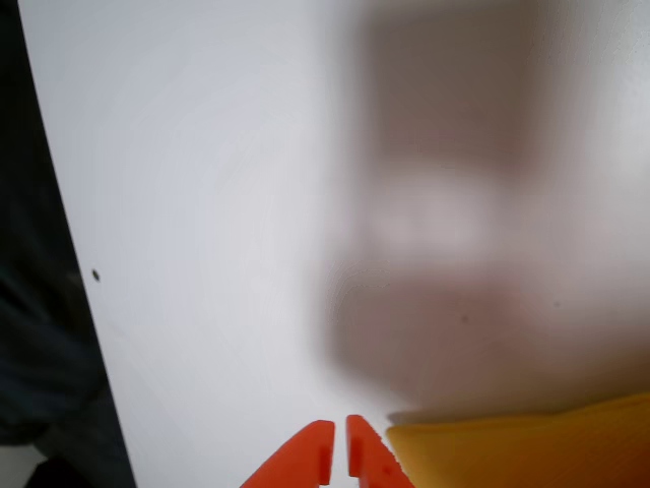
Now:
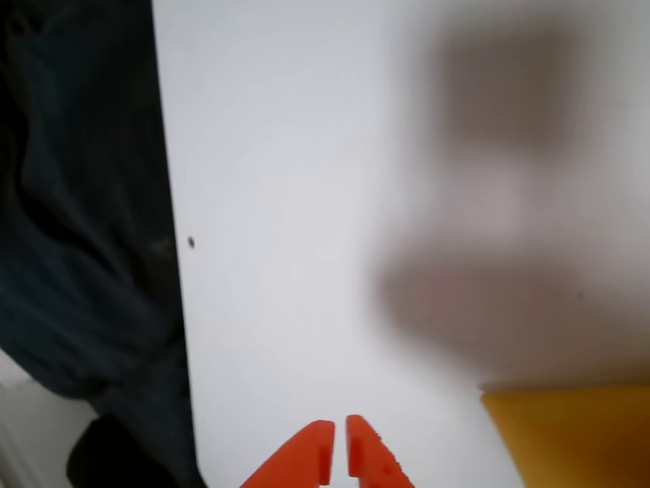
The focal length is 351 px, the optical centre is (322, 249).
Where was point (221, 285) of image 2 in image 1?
[133, 321]
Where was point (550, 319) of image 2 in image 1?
[456, 343]
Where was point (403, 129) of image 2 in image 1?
[285, 146]
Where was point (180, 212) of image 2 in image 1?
[79, 244]
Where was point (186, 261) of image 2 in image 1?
[94, 296]
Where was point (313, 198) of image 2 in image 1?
[209, 224]
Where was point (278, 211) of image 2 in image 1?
[176, 239]
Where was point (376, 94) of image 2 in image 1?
[252, 108]
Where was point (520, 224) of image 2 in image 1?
[413, 244]
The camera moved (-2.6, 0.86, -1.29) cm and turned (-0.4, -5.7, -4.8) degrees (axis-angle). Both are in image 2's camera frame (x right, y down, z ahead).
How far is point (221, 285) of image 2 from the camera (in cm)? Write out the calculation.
Same point in image 1: (133, 321)
Lens distortion: small
Without the rotation = (133, 321) rotated by (0.4, 5.7, 4.8) degrees = (171, 301)
Parallax in x = 171 - 221 = -50 px
Pixels from centre = 171 - 322 = -151 px
Depth = (focal length * move right - pixels from centre * move ahead) / parallax = (351 * (-2.6) - (-151) * (-1.29)) / (-50) = (-912.6 - 194.79) / (-50) = -1107.39 / (-50) = 22.1 cm
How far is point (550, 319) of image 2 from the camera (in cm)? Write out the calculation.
Same point in image 1: (456, 343)
Lens distortion: small
Without the rotation = (456, 343) rotated by (0.4, 5.7, 4.8) degrees = (489, 357)
Parallax in x = 489 - 550 = -61 px
Pixels from centre = 489 - 322 = 167 px
Depth = (focal length * move right - pixels from centre * move ahead) / parallax = (351 * (-2.6) - 167 * (-1.29)) / (-61) = (-912.6 - (-215.43)) / (-61) = -697.17 / (-61) = 11.4 cm
